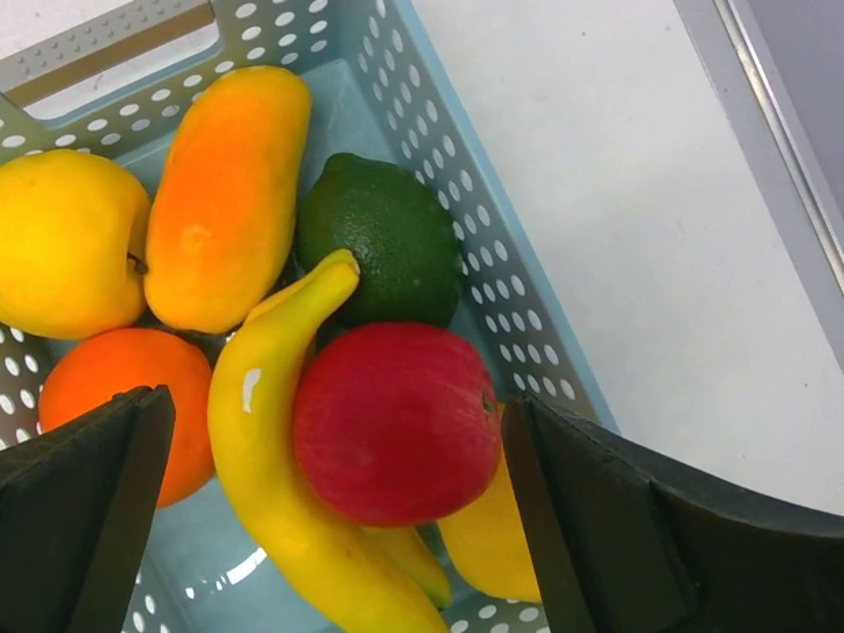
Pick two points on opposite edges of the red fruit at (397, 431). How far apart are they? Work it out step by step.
True size ≈ 7.1 cm
Edges: (397, 324), (397, 525)
Size in pixels = 525 - 324 = 201 px
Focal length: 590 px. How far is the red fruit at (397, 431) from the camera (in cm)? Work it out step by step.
Distance from the camera = focal length × true size / size in pixels = 590 × 7.1 / 201 = 20.8 cm
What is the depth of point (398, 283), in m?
0.235
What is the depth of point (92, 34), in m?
0.205
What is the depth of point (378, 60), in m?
0.254
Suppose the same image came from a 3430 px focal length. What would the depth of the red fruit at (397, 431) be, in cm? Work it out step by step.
Distance from the camera = focal length × true size / size in pixels = 3430 × 7.1 / 201 = 121.2 cm
